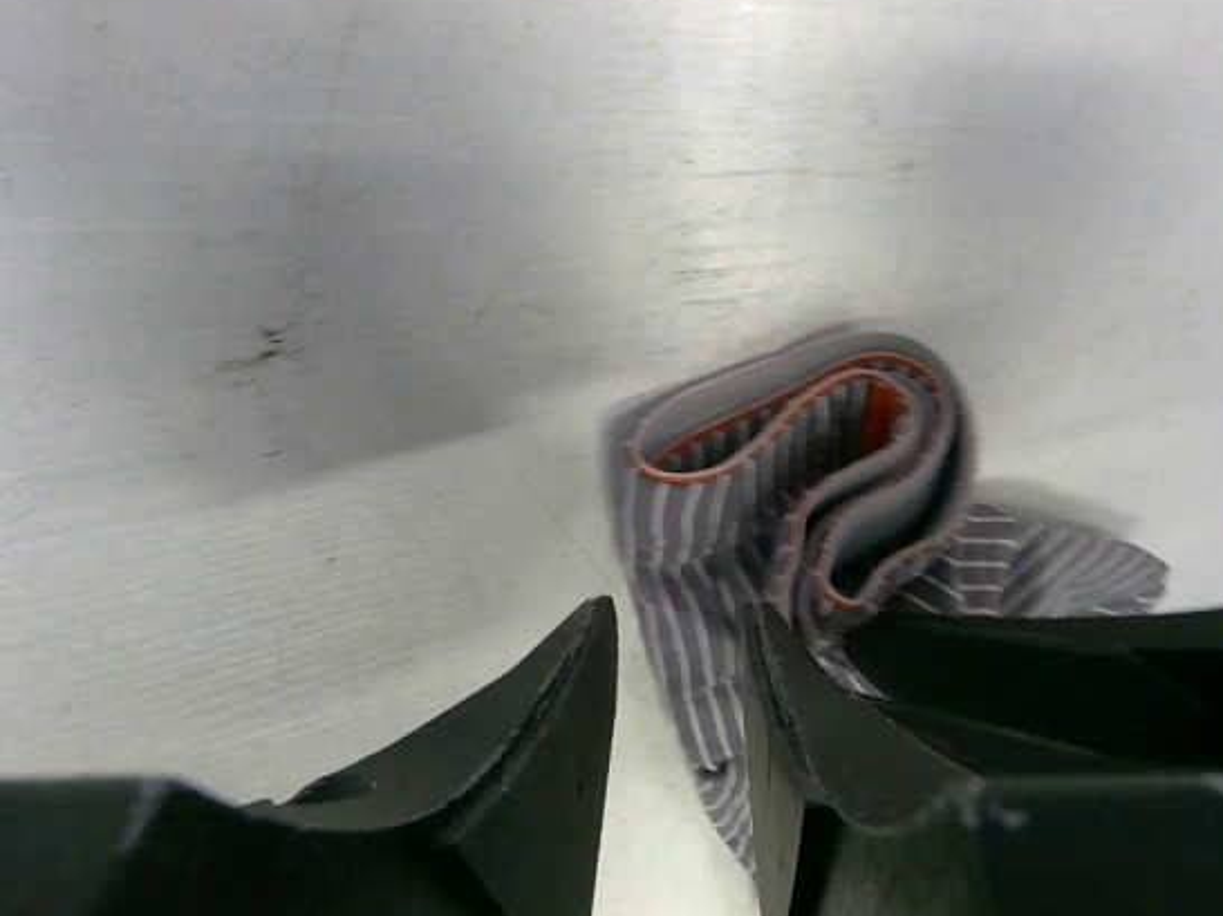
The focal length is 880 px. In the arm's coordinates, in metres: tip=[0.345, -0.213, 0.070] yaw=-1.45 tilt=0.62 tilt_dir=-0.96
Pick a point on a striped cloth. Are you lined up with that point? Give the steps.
Striped cloth: at (794, 480)
Where the gripper would land if lowered vertically: (550, 463)
Error right in the picture ≈ 0.056 m
Error up in the picture ≈ -0.015 m
Picture right, in the arm's axes = (cos(yaw), sin(yaw)) = (cos(-1.45), sin(-1.45)) = (0.121, -0.993)
Picture up, in the arm's axes = (-sin(yaw), cos(yaw)) = (0.993, 0.121)
Move = error right · picture right + error up · picture up = 0.056 · (0.121, -0.993) + (-0.015) · (0.993, 0.121) = (-0.008, -0.057) m
Target = tip + move = (0.345, -0.213) + (-0.008, -0.057) = (0.337, -0.270) m
Distance to move = √((-0.008)² + (-0.057)²) = 0.058 m
Lined up (within 0.02 m)? 0.058 ≥ 0.02, so no
